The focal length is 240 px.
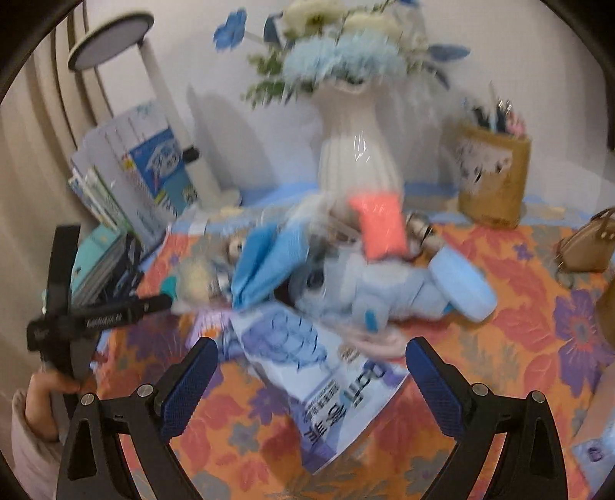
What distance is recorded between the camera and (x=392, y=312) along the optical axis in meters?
0.16

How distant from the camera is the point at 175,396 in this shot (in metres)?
0.06

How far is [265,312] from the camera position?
15.9 centimetres

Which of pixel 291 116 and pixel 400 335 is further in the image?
pixel 291 116

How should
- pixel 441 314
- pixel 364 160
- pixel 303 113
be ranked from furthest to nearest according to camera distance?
1. pixel 303 113
2. pixel 364 160
3. pixel 441 314

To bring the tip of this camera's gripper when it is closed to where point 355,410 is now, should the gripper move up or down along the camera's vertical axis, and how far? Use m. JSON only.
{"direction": "down", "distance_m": 0.048}

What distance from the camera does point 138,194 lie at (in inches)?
14.69

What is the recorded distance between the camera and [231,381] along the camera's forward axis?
7.13 inches

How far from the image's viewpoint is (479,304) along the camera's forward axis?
0.449 feet

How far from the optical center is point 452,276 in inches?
5.72

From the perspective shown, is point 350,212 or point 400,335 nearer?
point 400,335

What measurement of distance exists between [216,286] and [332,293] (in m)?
0.12

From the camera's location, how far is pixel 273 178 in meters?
0.45

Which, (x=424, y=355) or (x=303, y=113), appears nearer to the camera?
(x=424, y=355)

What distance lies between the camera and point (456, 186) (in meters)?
0.32

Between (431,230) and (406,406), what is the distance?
0.16 meters

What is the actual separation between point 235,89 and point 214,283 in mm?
361

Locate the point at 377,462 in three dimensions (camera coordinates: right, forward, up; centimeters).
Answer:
(4.5, 11.4, -12.7)

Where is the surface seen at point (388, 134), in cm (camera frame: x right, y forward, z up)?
(12.1, 31.1, 21.4)

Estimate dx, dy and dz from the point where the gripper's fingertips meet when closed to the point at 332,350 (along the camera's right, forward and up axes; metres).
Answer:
(0.013, 0.011, -0.013)

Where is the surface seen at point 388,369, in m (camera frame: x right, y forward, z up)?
(0.051, 0.140, -0.065)

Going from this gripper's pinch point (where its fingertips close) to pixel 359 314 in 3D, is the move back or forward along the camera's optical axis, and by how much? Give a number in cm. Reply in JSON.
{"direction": "forward", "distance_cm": 2.2}

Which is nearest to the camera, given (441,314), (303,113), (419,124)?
(441,314)

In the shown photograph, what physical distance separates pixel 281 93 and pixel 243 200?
0.29 meters

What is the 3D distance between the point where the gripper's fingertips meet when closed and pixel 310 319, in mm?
41

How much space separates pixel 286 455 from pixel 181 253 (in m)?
0.33

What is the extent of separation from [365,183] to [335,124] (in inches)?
2.45
